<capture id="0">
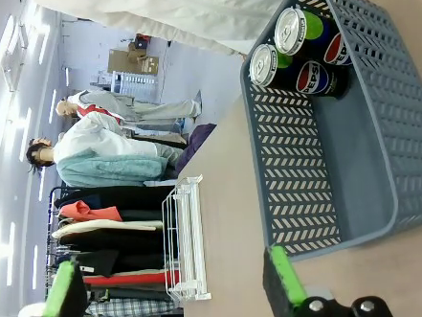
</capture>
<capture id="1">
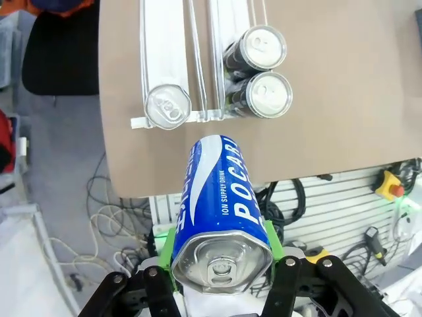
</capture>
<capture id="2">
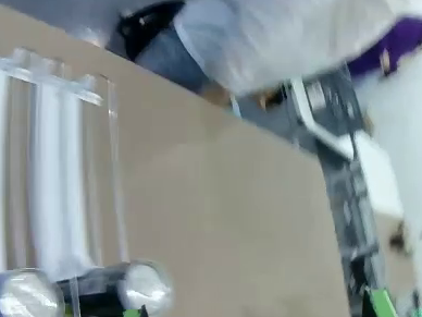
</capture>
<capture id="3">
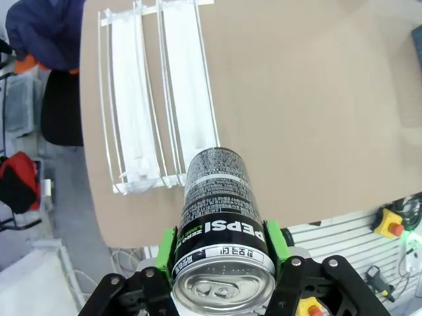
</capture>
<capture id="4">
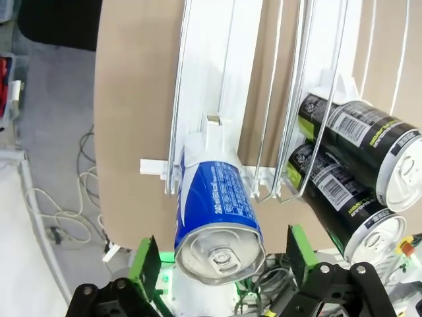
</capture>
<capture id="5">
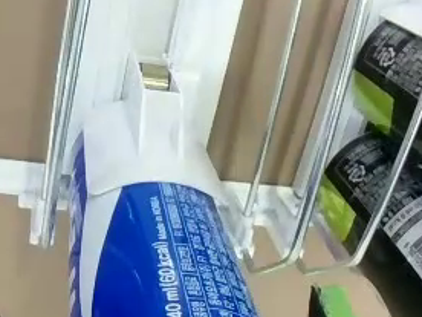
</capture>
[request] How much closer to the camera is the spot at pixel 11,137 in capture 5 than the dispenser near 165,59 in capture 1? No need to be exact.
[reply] 13 centimetres
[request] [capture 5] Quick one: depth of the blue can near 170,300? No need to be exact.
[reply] 12 centimetres
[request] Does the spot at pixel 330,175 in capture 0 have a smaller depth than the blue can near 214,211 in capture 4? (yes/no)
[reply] No
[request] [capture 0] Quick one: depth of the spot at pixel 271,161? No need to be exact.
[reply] 50 centimetres
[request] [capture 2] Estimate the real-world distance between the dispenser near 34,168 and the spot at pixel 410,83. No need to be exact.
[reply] 480 centimetres
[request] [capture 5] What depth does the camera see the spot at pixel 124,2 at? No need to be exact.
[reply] 21 centimetres
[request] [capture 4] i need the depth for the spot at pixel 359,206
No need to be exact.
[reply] 15 centimetres
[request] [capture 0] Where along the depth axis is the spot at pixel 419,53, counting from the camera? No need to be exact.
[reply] 37 centimetres
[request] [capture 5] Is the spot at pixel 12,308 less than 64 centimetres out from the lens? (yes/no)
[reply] Yes
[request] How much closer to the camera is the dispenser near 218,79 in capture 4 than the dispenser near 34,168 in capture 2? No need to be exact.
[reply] 24 centimetres
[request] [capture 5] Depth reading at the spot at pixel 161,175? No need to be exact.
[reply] 17 centimetres
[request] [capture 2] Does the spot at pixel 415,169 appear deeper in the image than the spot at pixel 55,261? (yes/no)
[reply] Yes
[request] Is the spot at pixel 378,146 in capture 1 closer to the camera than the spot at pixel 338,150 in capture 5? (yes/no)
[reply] No
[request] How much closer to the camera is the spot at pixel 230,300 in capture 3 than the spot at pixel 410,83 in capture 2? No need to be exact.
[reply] 423 centimetres
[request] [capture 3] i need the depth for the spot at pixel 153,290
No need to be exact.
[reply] 9 centimetres
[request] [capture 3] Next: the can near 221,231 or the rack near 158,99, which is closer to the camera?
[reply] The can
